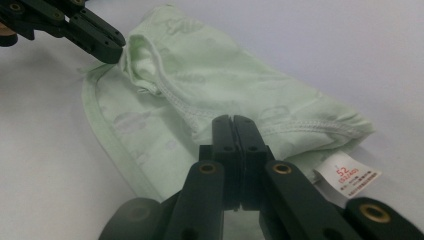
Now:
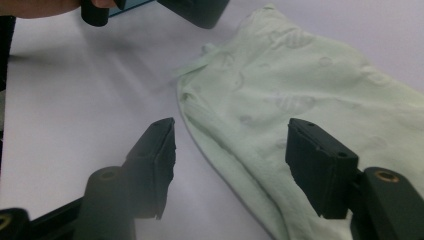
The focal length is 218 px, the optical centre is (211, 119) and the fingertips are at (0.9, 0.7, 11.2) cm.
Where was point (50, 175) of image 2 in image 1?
out of view
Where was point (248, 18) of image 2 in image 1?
[150, 11]
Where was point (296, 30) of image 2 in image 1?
[189, 18]
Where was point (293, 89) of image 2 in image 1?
[189, 68]
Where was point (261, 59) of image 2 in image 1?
[161, 44]
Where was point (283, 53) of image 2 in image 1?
[179, 38]
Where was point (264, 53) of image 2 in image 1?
[163, 38]
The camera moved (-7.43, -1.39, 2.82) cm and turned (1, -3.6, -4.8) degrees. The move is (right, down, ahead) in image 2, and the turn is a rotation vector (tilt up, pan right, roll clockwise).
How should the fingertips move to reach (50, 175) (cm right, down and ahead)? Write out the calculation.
Match in image 1: out of view, so can't triangulate
Depth ~ 15.2 cm
Right of the camera ~ -11.4 cm
Down from the camera ~ 3.9 cm
Offset = (right, down, depth) - fingertips = (-11.4, 3.9, 15.2) - (0.9, 0.7, 11.2) = (-12.3, 3.2, 4.0) cm
Between the fingers? no
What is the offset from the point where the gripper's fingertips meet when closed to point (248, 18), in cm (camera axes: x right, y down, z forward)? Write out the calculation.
Match in image 1: (150, 11)
Lens distortion: small
Corrected for the turn = (150, 11) rotated by (-1, 3.6, 4.8) degrees = (174, 13)
Parallax in x = 174 - 248 = -74 px
Pixels from centre = 174 - 211 = -37 px
Depth = (focal length * move right - pixels from centre * move ahead) / parallax = (218 * (-7.43) - (-37) * 2.82) / (-74) = (-1619.74 - (-104.34)) / (-74) = -1515.4 / (-74) = 20.5 cm
Right of the camera = (x - centre x) * depth / focal length = (248 - 211) * 20.5 / 218 = 3.5 cm
Down from the camera = (y - centre y) * depth / focal length = (18 - 119) * 20.5 / 218 = -9.5 cm
Offset = (right, down, depth) - fingertips = (3.5, -9.5, 20.5) - (0.9, 0.7, 11.2) = (2.6, -10.2, 9.3) cm
Between the fingers? no
